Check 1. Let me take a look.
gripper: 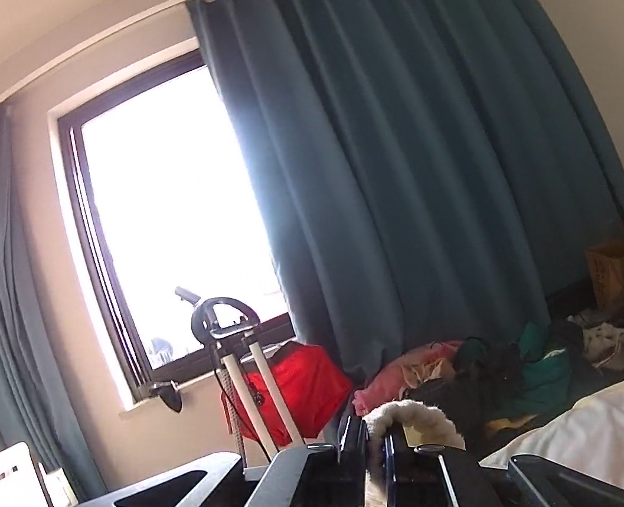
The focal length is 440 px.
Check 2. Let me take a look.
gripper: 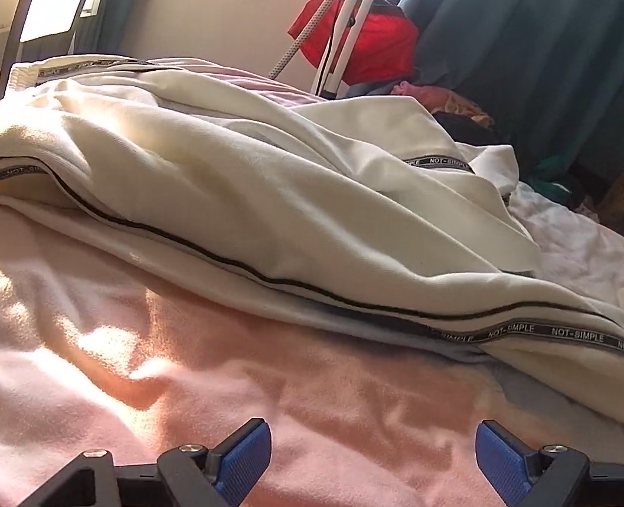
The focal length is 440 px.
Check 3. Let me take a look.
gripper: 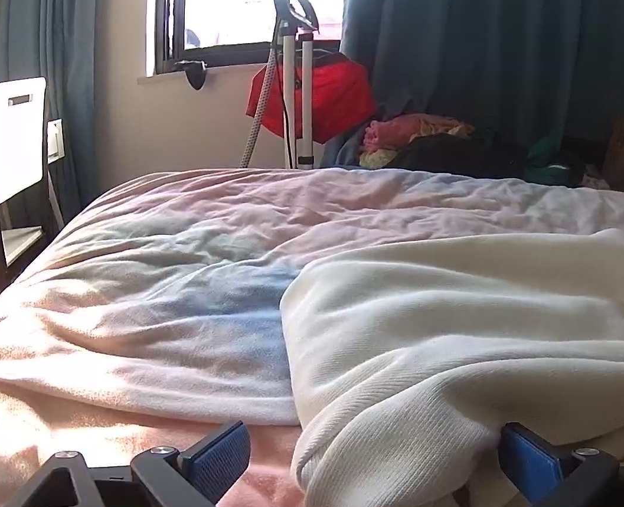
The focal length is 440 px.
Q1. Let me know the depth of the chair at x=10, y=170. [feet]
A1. 3.6

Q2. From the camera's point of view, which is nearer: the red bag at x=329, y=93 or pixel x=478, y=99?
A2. red bag at x=329, y=93

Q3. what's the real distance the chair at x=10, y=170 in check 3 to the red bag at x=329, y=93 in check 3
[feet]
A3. 3.3

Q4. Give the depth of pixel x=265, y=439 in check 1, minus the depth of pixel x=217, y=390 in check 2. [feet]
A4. 2.8

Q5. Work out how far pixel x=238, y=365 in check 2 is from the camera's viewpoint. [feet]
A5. 0.7

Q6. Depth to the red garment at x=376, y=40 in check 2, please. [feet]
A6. 4.1

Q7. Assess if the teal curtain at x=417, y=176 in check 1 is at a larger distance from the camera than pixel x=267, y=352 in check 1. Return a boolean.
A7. true

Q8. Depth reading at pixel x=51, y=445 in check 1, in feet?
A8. 4.8

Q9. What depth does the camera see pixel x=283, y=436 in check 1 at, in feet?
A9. 4.0

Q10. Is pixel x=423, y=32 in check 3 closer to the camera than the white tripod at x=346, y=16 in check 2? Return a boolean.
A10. false

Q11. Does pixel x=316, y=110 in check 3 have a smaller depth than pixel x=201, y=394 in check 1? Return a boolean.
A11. true

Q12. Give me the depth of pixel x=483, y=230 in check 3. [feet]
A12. 1.8

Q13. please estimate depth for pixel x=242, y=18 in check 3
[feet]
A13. 5.5

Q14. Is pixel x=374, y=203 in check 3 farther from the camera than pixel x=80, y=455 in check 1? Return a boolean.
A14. false

